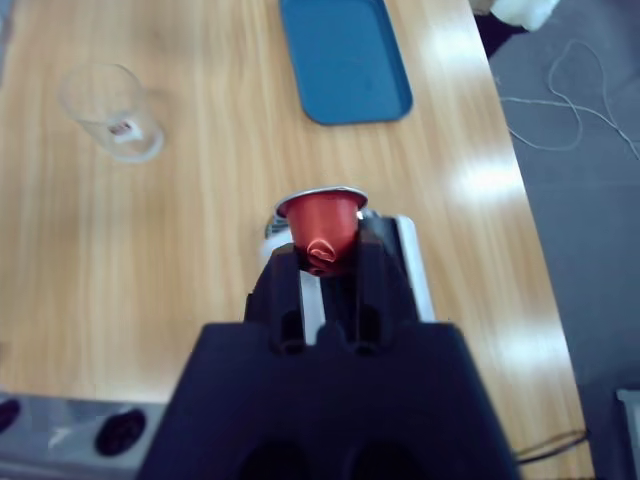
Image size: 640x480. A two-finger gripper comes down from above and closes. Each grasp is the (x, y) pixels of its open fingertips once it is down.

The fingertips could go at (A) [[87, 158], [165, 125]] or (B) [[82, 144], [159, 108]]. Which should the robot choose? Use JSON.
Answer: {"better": "B", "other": "slips"}

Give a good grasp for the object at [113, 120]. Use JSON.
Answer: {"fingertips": [[83, 146], [162, 109]]}

